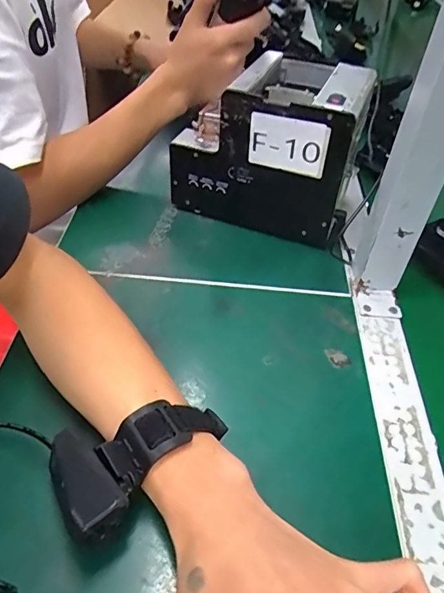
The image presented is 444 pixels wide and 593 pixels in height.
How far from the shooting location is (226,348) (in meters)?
0.429

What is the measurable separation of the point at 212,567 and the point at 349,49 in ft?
3.114

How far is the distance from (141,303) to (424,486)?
28.0cm

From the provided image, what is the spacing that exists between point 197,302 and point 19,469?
0.204m

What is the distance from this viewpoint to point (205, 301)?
448mm

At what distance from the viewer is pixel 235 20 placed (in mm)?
513

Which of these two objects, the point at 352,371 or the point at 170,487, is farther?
the point at 352,371

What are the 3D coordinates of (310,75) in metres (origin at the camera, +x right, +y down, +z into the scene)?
(0.094, -0.234, 0.497)

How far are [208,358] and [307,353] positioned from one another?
90mm

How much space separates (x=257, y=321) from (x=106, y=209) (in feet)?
0.738

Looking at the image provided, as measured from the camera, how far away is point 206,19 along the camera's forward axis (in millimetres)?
517

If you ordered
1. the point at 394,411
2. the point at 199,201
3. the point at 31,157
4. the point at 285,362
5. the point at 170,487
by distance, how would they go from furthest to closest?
the point at 199,201, the point at 31,157, the point at 285,362, the point at 394,411, the point at 170,487

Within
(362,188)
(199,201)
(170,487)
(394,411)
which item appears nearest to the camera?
(170,487)

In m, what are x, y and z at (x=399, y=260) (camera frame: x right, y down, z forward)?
(0.165, -0.034, 0.437)

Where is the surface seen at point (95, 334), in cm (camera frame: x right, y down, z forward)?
(-9.0, 2.7, 33.3)

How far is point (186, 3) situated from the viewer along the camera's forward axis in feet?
3.413

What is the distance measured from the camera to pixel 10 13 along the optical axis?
44.3 cm

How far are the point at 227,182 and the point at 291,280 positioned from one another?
0.125 metres

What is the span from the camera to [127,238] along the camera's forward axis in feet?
1.640

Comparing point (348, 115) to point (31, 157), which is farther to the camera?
point (31, 157)

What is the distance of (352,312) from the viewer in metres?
0.443

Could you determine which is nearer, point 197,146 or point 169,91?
point 197,146

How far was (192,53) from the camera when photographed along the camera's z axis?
0.535 meters
